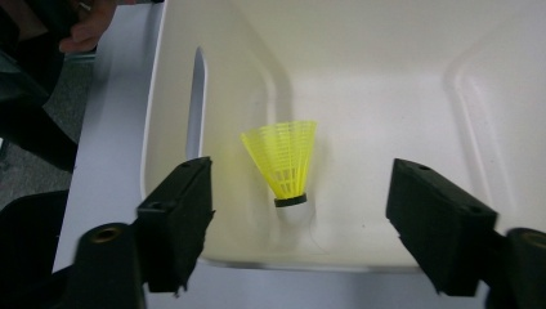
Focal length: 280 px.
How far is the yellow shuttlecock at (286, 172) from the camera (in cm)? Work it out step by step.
True size ~ 6.4 cm
Endpoints: (276, 124), (294, 205)
Size in the image = sqrt((294 - 276)**2 + (205 - 124)**2) = 83 px
Depth = focal length * true size / size in the image = 280 * 6.4 / 83 = 21.6 cm
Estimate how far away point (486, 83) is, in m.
0.25
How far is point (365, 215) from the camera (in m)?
0.24
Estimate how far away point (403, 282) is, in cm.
22.3
